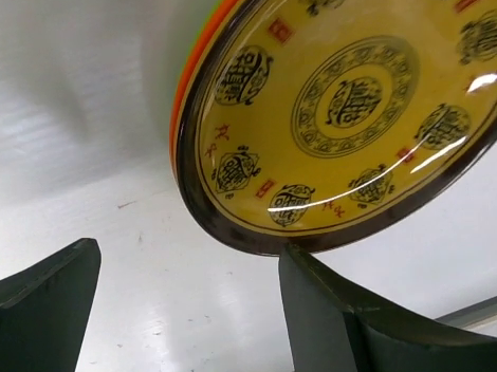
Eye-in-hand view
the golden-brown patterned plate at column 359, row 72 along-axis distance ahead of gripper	0.054 m.
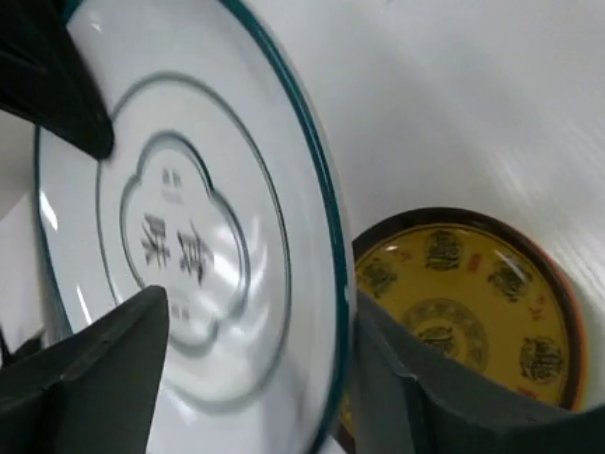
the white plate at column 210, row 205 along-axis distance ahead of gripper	0.034 m.
